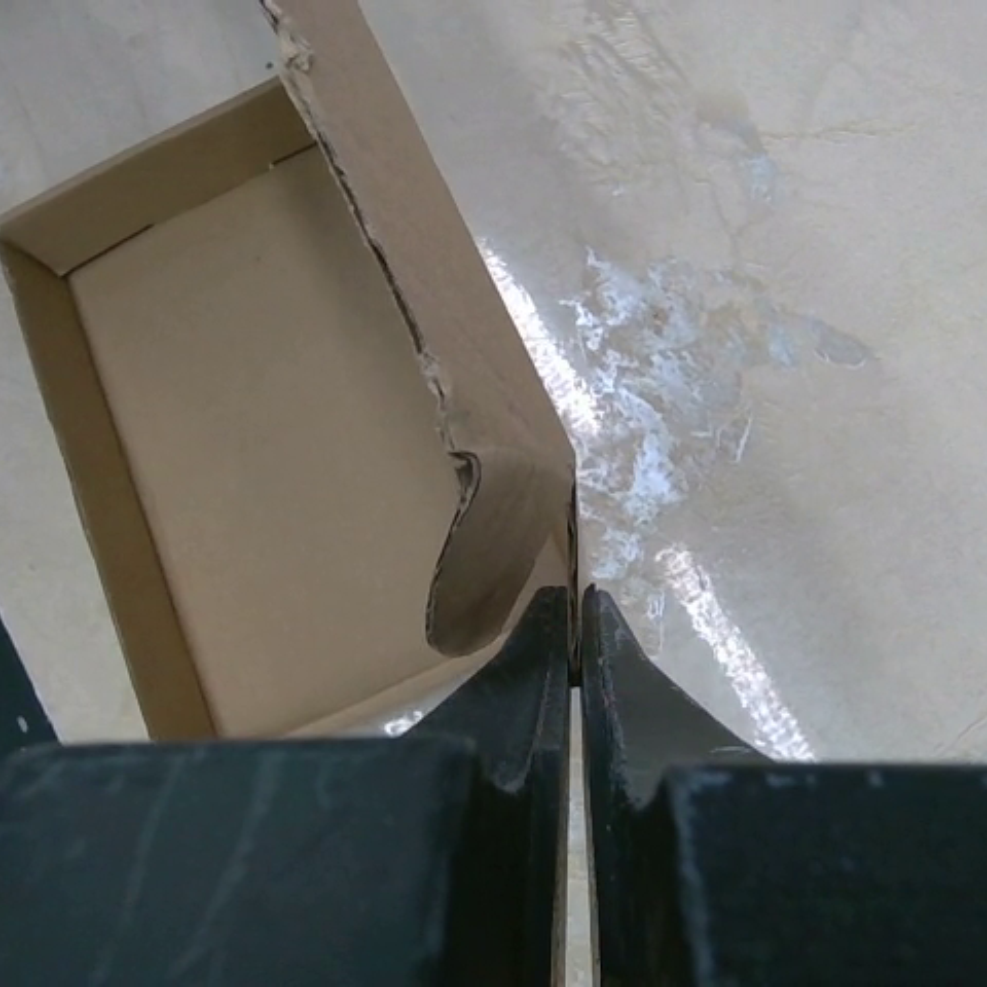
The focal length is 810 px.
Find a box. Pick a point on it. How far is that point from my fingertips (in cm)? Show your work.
Where the fingertips would meet: at (576, 603), depth ≈ 14.9 cm
Box: at (317, 451), depth ≈ 28.2 cm
Forward = object depth − fingertip depth = 28.2 − 14.9 = 13.3 cm
Right of the fingertips ≈ -9.1 cm
Down from the fingertips ≈ -3.7 cm
Straight-line distance = √(forward² + right² + down²) = √(13.3² + (-9.1)² + (-3.7)²) = 16.5 cm
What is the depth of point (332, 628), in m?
0.27
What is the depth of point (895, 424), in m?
0.30
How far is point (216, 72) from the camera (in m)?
0.34
